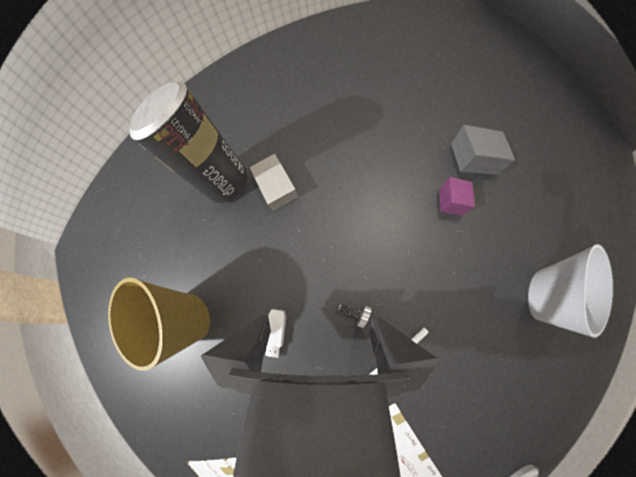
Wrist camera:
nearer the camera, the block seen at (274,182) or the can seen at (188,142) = can
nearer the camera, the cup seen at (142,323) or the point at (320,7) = cup seen at (142,323)
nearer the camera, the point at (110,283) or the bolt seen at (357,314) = bolt seen at (357,314)
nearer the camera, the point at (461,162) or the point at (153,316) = point at (153,316)
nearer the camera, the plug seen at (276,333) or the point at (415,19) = plug seen at (276,333)
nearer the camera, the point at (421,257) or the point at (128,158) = point at (421,257)
